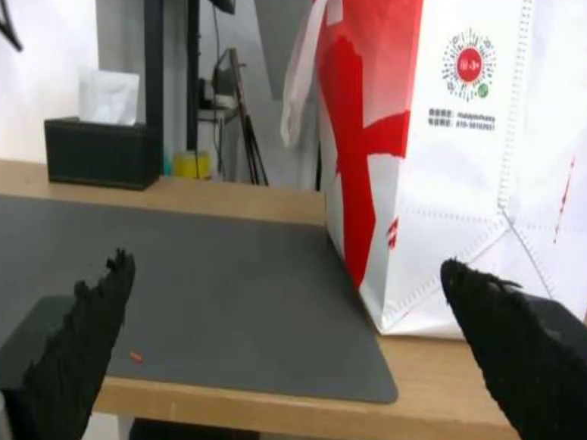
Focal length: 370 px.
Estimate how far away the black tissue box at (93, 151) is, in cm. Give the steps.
Real span ≈ 23.2 cm
Endpoints: (46, 147), (161, 158)
Span in pixels = sqrt((161 - 46)^2 + (158 - 147)^2) = 116 px
Distance from the camera = focal length * real span / span in pixels = 370 * 23.2 / 116 = 74.0 cm
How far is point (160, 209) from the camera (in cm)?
65.7
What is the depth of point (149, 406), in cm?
29.8
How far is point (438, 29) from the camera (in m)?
0.300
